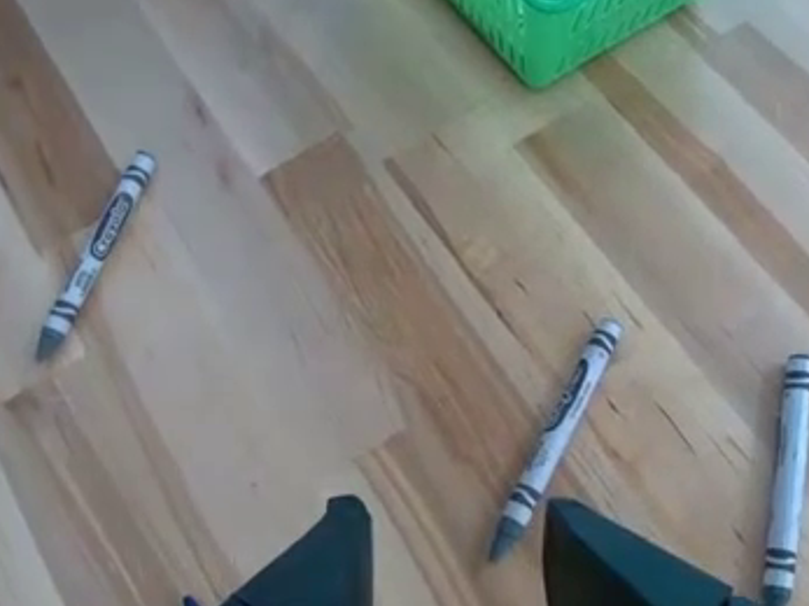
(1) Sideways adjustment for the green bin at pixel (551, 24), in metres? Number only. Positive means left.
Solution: -0.042
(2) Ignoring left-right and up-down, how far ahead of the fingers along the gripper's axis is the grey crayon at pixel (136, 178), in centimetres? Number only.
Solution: 21.2
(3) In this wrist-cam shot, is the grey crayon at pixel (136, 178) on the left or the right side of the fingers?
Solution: left
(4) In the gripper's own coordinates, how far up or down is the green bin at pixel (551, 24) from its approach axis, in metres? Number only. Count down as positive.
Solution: -0.085
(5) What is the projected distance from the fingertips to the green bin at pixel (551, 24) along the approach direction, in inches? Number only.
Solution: 7.4
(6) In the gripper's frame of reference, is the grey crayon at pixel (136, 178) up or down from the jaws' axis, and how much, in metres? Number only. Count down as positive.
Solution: -0.033
